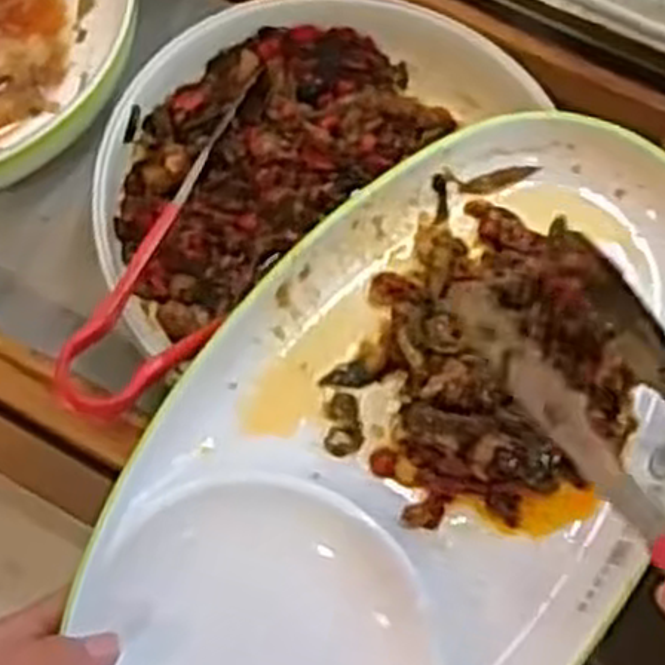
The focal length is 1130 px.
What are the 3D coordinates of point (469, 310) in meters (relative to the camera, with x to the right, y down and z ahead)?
(0.054, -0.009, 0.456)

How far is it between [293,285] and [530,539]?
5.93 inches

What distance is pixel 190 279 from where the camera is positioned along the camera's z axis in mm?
580

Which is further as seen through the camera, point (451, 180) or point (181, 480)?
point (451, 180)

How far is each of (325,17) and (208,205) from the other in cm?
12.7

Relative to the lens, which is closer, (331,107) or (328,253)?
(328,253)

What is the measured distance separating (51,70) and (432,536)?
33.4 centimetres

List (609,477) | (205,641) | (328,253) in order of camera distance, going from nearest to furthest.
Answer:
1. (609,477)
2. (205,641)
3. (328,253)

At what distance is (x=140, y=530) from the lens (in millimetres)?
478

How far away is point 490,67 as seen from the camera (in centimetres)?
61.5

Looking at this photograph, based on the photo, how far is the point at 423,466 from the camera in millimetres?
511

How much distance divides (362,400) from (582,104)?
0.209 metres

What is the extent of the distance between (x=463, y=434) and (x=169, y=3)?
344 millimetres

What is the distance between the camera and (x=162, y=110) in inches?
23.46

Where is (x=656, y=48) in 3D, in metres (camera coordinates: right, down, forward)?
(0.175, -0.154, 0.623)

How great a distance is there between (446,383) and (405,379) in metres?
0.029

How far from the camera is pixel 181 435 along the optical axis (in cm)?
49.1

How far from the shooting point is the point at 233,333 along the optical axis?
1.662ft

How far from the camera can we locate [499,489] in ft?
1.668

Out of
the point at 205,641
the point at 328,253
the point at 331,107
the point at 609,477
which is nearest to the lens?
the point at 609,477

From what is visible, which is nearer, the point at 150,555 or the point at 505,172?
the point at 150,555

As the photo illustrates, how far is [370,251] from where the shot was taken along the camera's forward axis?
54.3 cm

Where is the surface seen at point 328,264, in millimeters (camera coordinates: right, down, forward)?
(-2, -32, 533)
